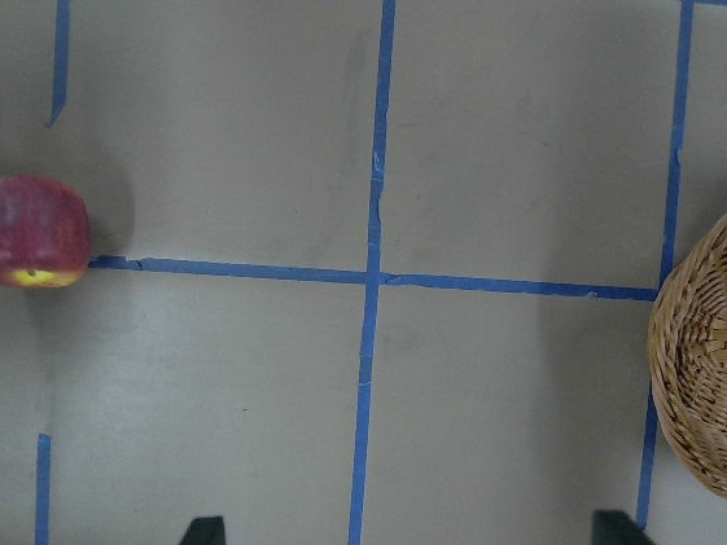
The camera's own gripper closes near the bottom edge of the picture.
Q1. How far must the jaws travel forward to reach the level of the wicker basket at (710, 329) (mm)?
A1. 320 mm

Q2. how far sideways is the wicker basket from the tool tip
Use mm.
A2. right 264 mm

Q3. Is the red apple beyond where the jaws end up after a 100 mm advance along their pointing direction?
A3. yes

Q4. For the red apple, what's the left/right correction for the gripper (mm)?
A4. left 233 mm

